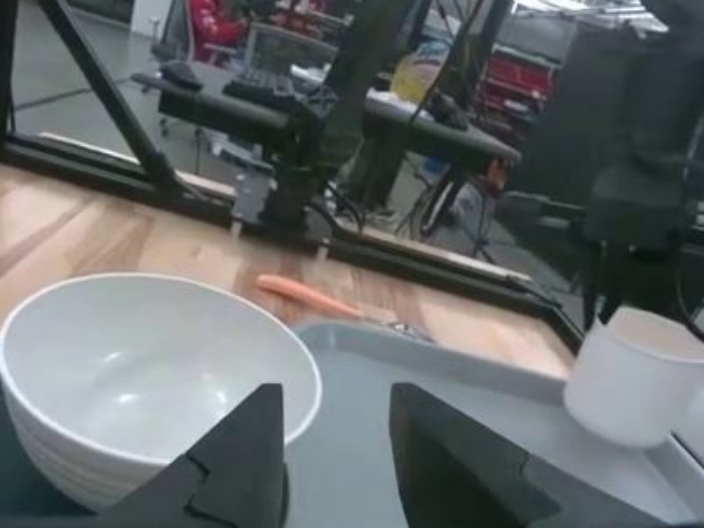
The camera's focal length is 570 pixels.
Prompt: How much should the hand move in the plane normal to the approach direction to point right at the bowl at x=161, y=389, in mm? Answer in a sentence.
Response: Aligning the claw with the bowl at x=161, y=389 in the end effector's frame takes 80 mm to the left and 101 mm down.

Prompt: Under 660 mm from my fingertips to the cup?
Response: yes

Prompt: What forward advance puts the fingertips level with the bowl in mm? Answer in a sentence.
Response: The forward offset of the bowl from the gripper's fingertips along the gripper's axis is 191 mm.

